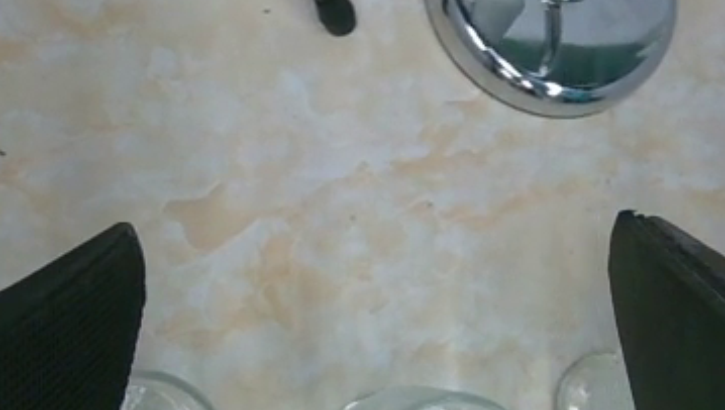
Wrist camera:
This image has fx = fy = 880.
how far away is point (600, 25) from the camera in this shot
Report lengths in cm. 46.1cm
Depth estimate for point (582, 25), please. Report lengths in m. 0.457m
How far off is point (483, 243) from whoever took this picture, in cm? 44.6cm
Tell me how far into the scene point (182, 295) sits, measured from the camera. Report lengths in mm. 408mm
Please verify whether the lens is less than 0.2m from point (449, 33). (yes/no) no
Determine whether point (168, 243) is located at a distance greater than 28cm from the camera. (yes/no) yes
